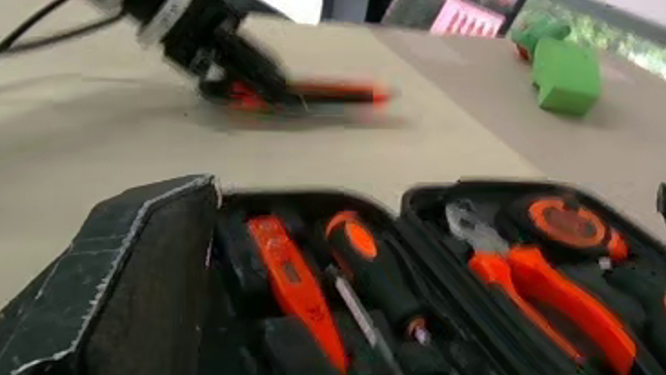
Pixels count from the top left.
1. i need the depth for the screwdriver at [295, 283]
Approx. 30.6 centimeters
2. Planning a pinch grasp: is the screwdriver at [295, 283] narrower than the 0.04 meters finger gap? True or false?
True
